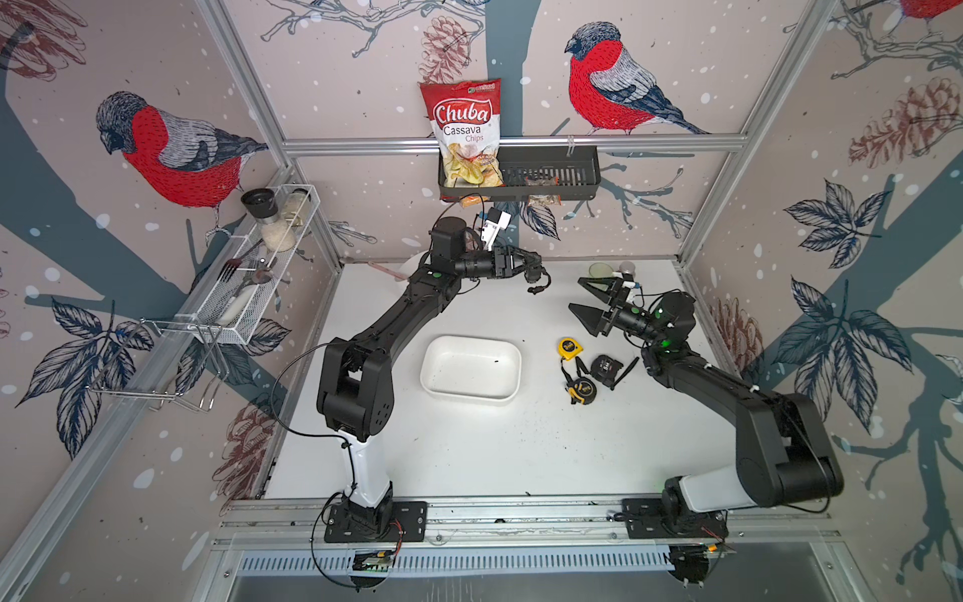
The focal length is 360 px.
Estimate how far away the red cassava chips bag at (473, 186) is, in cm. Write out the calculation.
Endpoints: (444, 186), (502, 187)
Actual size ≈ 14.6 cm
Size in pixels = √((502 - 444)² + (187 - 186)²) = 58 px
Depth = focal length × actual size / size in pixels = 360 × 14.6 / 58 = 90.6 cm
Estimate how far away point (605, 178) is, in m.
1.075
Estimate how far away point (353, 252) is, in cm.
125.4
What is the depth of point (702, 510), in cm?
60.9
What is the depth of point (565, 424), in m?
0.878
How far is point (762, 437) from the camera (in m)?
0.447
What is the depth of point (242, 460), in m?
0.812
